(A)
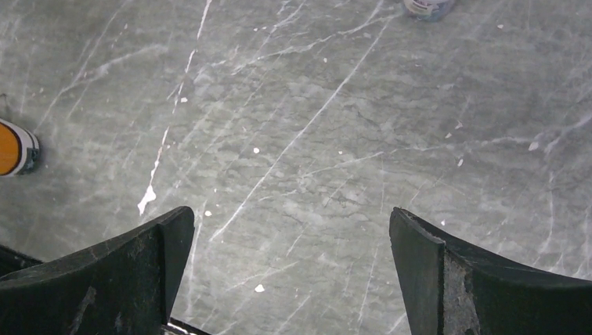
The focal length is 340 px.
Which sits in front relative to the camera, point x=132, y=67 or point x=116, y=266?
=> point x=116, y=266
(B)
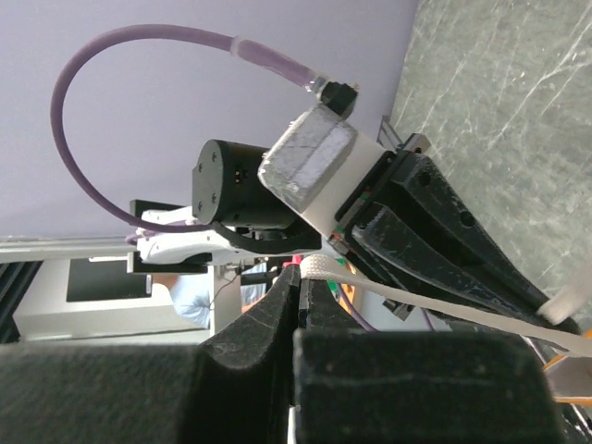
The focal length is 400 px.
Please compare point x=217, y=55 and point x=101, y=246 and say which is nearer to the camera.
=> point x=217, y=55
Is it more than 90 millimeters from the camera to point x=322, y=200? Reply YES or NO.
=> YES
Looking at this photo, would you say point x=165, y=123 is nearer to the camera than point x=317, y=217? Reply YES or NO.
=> NO
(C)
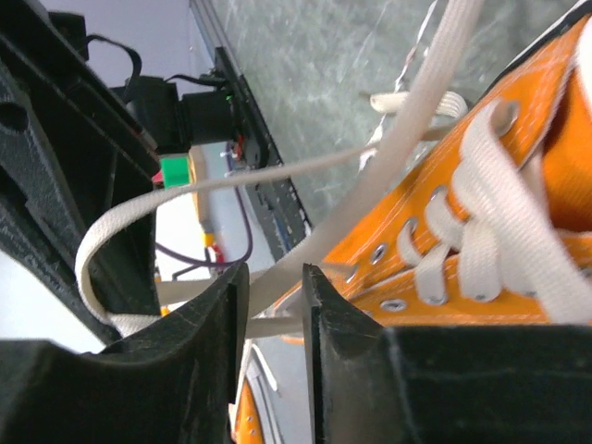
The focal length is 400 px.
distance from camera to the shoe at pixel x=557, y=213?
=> 95 millimeters
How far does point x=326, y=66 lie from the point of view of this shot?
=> 279 millimeters
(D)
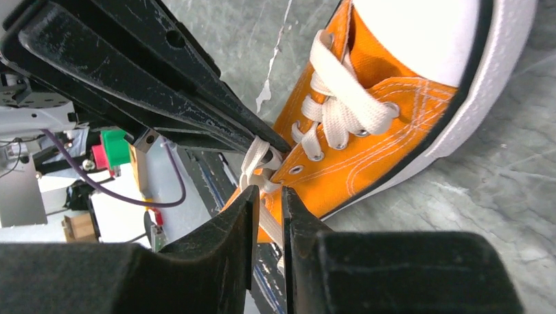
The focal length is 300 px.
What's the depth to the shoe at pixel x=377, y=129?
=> 121 millimeters
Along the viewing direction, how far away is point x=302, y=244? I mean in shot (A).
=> 385 millimeters
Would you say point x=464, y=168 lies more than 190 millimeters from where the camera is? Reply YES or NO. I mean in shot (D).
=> NO
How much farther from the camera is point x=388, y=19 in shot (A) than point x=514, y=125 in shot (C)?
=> 285 millimeters
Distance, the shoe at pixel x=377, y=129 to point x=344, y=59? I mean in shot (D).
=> 37 millimeters
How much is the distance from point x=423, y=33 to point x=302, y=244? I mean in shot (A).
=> 273 millimeters
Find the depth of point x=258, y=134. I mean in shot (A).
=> 402 millimeters
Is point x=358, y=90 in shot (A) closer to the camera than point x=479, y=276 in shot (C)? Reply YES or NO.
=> NO
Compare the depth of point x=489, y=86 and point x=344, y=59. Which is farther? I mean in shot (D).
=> point x=344, y=59
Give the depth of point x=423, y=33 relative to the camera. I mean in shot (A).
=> 377 millimeters
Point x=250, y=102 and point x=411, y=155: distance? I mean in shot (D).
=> 196 millimeters
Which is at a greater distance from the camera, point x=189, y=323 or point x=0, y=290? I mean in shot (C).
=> point x=0, y=290
